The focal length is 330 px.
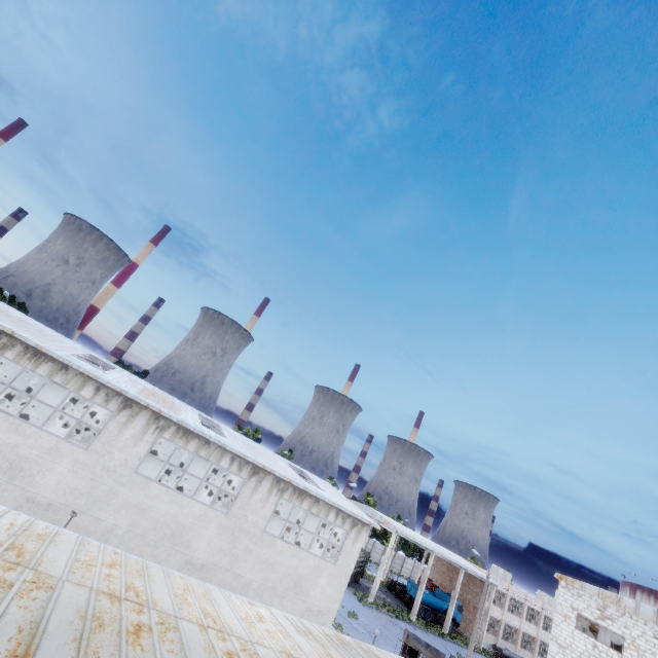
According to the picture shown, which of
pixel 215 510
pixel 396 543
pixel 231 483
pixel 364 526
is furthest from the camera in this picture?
pixel 396 543

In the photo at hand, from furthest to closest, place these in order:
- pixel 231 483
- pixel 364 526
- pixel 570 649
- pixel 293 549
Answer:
pixel 231 483 > pixel 570 649 > pixel 364 526 > pixel 293 549

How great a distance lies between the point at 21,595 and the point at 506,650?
65.1 metres

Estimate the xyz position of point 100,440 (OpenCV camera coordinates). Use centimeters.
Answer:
(-1142, 557, 1642)

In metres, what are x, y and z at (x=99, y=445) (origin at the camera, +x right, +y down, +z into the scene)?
(-11.44, 5.81, 16.38)

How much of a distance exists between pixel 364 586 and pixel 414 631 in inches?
359

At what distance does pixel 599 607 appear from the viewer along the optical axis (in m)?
24.0

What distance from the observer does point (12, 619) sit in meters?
4.32

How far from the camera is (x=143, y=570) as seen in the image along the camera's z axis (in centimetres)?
812

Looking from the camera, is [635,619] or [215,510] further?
[635,619]

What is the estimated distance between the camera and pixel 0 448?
14.7 meters

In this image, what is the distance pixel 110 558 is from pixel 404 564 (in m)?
80.1

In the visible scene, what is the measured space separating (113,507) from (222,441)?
5.75m

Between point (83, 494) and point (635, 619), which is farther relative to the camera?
point (635, 619)

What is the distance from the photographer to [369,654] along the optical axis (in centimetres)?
1033

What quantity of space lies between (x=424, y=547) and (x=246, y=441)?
31.7 meters

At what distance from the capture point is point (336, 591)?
20.7 m

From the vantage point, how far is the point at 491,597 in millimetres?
46156

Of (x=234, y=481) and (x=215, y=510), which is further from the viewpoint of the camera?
(x=234, y=481)

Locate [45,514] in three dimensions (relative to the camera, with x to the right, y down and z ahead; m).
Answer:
(-12.98, 8.51, 15.08)

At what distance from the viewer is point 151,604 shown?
6602 mm

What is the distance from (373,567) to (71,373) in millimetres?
67230

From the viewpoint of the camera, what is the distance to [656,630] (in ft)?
70.2
